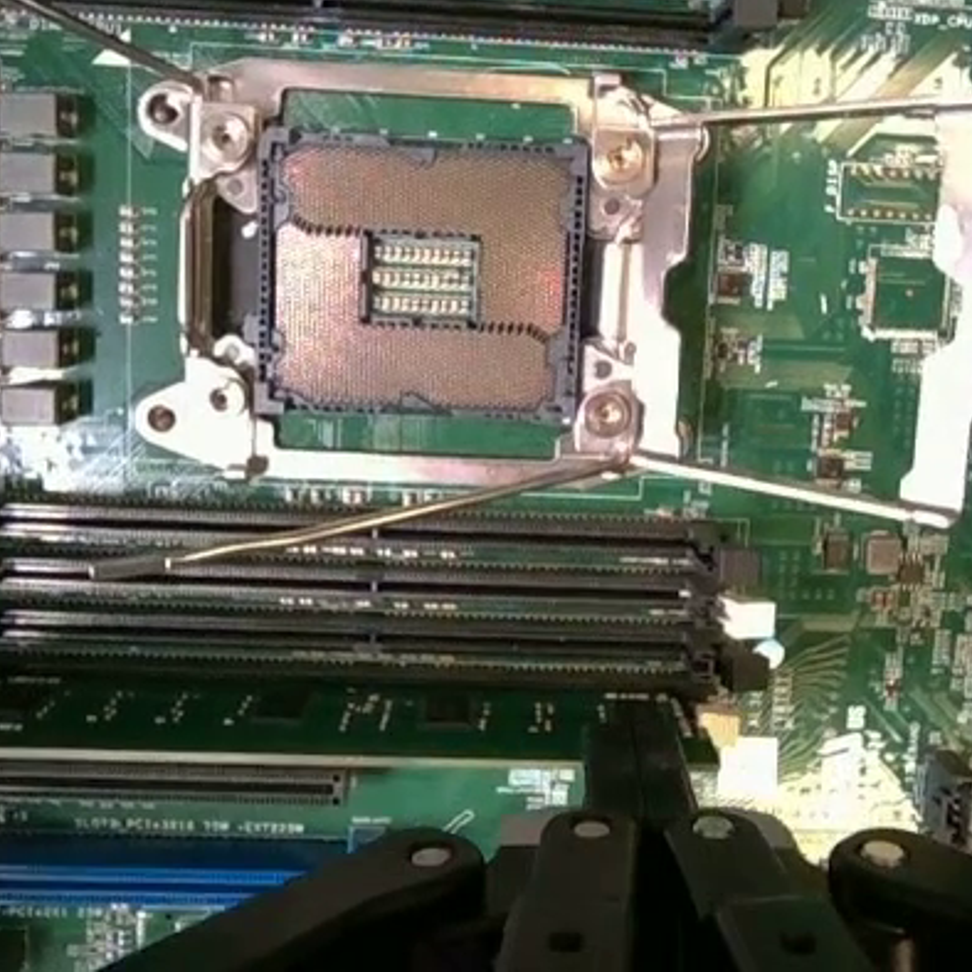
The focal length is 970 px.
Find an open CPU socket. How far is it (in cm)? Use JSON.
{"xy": [420, 282], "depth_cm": 18.0}
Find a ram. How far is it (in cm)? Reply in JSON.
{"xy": [265, 709], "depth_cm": 17.3}
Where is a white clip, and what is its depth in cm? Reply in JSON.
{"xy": [751, 768], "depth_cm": 19.6}
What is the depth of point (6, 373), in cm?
17.8
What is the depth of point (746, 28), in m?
0.162
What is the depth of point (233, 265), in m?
0.178
